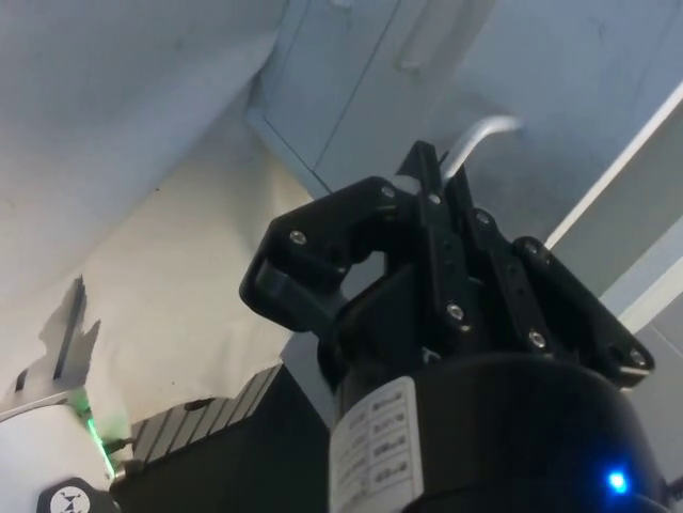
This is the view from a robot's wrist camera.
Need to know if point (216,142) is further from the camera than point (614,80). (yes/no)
yes

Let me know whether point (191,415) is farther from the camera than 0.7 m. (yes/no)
yes

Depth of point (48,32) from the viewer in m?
0.41 m

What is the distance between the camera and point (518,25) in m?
0.36 m

